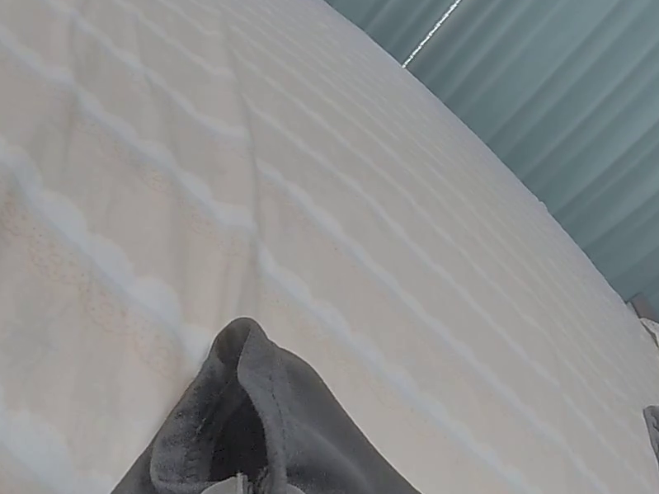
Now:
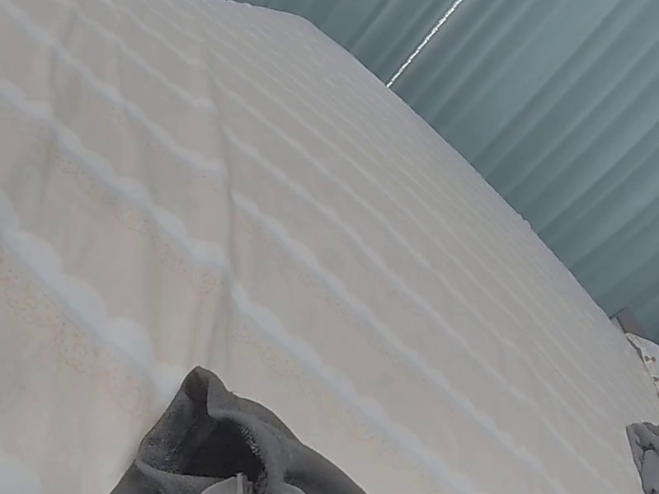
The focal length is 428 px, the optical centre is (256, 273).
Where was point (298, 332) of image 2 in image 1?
[325, 298]
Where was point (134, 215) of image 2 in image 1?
[159, 177]
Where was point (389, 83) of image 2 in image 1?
[404, 64]
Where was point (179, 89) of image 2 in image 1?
[198, 59]
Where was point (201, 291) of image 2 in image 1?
[228, 254]
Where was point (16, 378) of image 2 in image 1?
[42, 335]
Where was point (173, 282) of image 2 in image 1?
[200, 244]
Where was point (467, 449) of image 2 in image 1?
[493, 421]
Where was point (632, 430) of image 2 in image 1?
[649, 412]
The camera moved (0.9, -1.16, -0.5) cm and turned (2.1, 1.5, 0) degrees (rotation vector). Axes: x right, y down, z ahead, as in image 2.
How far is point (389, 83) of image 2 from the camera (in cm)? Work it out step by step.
In image 1: (404, 64)
Lens distortion: too large to triangulate
Depth by eye ~ 148.6 cm
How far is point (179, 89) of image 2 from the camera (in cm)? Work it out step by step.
In image 1: (198, 59)
Lens distortion: too large to triangulate
Depth by eye ~ 36.4 cm
